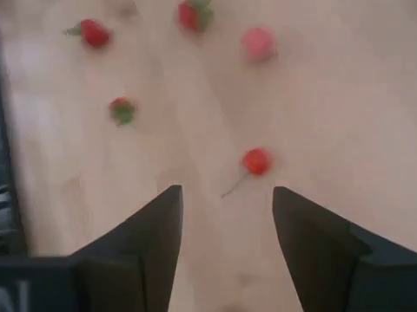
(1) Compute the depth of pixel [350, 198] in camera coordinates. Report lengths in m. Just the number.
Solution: 0.239
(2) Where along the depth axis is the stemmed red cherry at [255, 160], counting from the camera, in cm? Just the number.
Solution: 25.2
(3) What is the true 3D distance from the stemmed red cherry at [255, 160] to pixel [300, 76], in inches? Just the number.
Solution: 3.7
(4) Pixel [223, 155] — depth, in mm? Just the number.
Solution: 282
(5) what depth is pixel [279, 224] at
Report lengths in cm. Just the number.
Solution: 9.9
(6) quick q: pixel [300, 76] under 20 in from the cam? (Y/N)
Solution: Y
